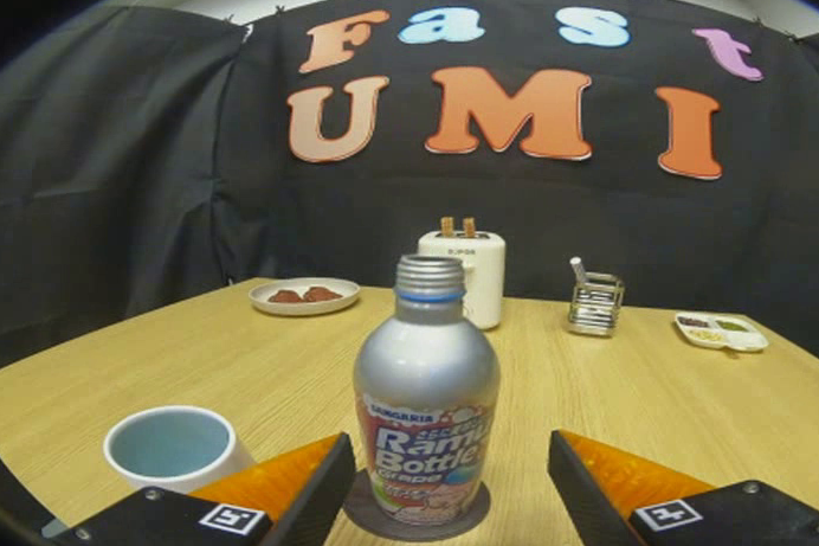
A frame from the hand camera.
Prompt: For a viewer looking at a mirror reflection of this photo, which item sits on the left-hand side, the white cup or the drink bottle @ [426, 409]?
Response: the drink bottle

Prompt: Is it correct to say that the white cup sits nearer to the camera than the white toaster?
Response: yes

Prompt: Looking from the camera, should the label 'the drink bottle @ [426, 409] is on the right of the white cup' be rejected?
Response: no

